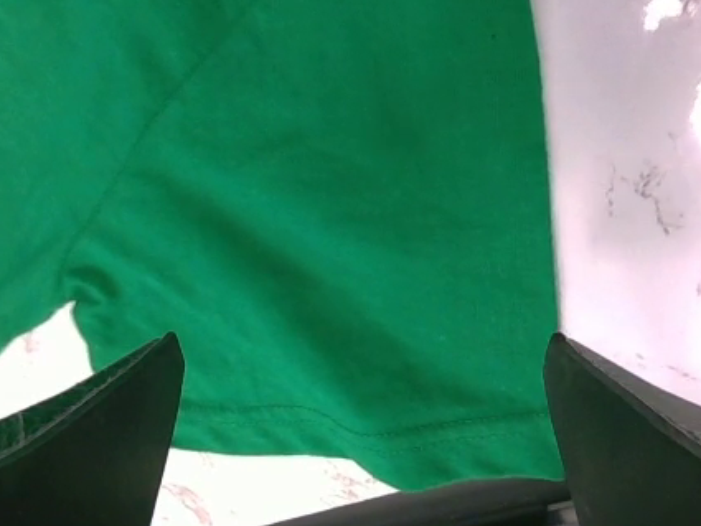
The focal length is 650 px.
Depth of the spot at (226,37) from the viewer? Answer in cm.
17.6 centimeters
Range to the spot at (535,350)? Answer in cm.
19.0 centimeters
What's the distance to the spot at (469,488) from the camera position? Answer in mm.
227 millimeters
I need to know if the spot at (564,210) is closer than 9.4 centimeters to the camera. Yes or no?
no
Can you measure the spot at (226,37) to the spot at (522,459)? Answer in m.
0.155 meters
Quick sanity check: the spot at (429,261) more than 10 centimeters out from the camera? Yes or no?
yes
